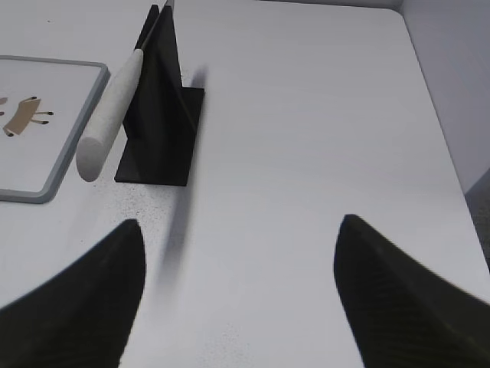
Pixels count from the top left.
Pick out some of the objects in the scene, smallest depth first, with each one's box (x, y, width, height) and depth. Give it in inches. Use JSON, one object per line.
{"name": "white rolling pin", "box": [76, 49, 67, 133], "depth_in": 9.9}
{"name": "black metal bookend", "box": [115, 5, 89, 181], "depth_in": 15.3}
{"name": "white tray", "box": [0, 56, 109, 147], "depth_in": 18.2}

